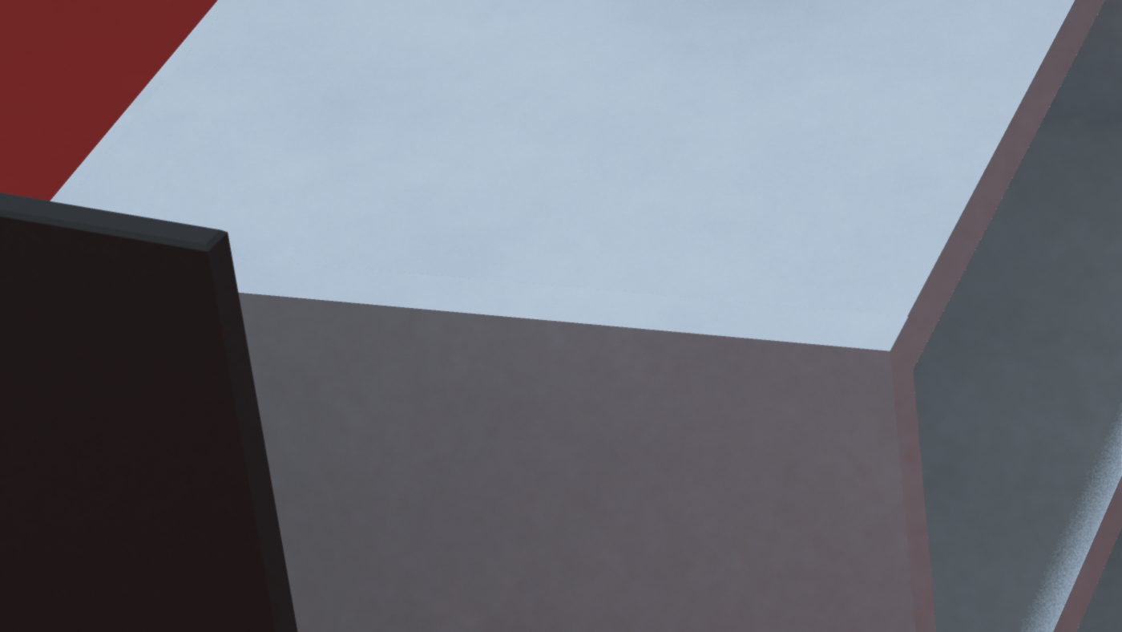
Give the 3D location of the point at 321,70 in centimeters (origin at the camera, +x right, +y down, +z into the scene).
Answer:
(-6.3, -6.4, 123.3)

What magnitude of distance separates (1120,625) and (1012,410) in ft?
0.650

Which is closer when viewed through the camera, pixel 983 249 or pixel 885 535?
pixel 885 535

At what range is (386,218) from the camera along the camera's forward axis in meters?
1.163

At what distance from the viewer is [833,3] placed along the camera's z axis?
4.044 ft

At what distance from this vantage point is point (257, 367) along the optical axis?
1.150 meters

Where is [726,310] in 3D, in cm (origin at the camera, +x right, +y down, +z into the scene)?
(3.9, -0.1, 110.6)

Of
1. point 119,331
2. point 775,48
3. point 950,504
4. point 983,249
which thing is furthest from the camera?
point 983,249

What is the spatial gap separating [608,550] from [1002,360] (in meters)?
0.262

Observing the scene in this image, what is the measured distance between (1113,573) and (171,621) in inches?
23.72

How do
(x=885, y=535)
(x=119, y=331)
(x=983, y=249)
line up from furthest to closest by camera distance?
1. (x=983, y=249)
2. (x=885, y=535)
3. (x=119, y=331)

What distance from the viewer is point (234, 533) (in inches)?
38.88

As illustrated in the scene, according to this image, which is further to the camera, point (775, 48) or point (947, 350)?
point (947, 350)

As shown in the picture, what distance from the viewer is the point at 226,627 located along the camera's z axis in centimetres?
100.4

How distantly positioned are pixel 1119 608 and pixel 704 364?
0.464m

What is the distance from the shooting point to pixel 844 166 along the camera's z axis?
45.62 inches

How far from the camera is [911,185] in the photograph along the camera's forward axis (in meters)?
1.147

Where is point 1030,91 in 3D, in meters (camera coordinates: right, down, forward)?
(0.118, -0.057, 1.184)

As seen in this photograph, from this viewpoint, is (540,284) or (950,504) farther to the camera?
(950,504)

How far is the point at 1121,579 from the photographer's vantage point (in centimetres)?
154.7

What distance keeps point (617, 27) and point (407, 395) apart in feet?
0.477

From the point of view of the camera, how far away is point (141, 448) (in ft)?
3.239

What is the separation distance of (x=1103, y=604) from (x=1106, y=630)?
15mm
